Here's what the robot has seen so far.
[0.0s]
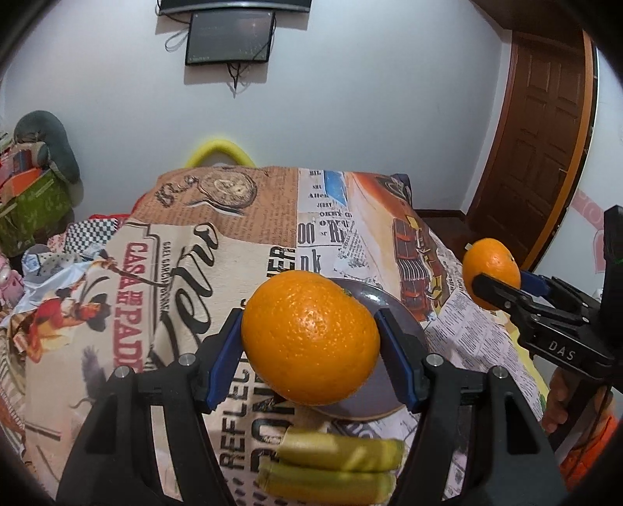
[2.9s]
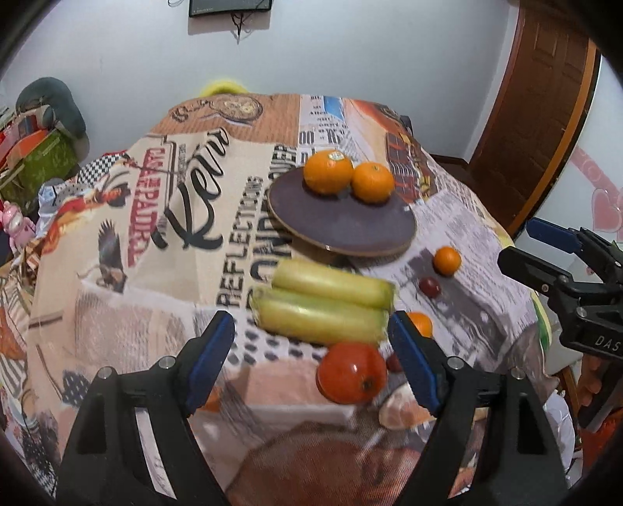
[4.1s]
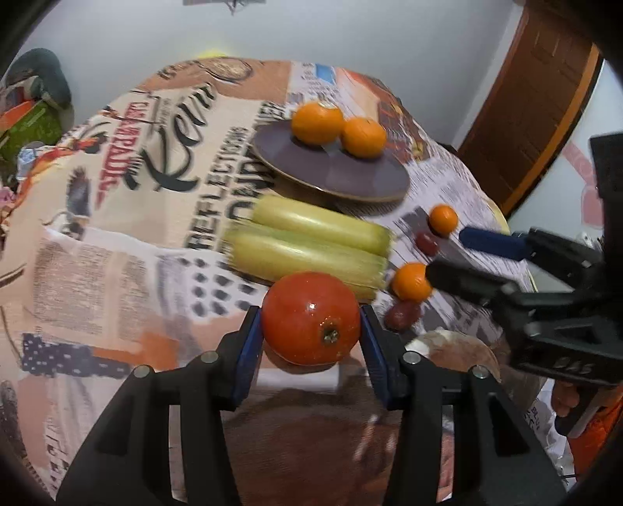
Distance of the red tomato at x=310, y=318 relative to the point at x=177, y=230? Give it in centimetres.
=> ~14.5 centimeters
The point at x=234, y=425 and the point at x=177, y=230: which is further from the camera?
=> The point at x=177, y=230
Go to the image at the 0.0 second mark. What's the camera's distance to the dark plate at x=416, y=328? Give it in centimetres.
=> ~28.0 centimeters
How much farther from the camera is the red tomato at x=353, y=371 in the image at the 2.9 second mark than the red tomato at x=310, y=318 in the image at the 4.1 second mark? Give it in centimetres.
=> 4.4 centimeters
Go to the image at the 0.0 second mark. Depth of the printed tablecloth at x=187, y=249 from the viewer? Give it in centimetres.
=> ~31.5 centimeters
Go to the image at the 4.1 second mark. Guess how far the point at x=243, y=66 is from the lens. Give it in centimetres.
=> ~42.7 centimeters
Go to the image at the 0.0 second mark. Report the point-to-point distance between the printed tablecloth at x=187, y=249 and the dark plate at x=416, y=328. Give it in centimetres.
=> ~33.5 centimeters
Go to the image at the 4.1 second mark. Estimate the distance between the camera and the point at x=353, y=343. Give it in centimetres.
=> ~10.5 centimeters
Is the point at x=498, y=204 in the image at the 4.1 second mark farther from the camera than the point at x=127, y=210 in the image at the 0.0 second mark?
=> Yes
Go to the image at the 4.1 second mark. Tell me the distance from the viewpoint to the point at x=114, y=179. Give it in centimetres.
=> ~18.6 centimeters
